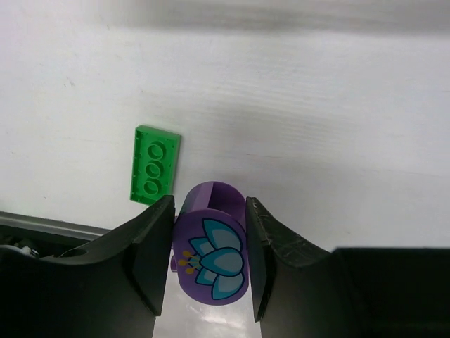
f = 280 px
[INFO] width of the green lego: 3.4 cm
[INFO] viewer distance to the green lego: 20.9 cm
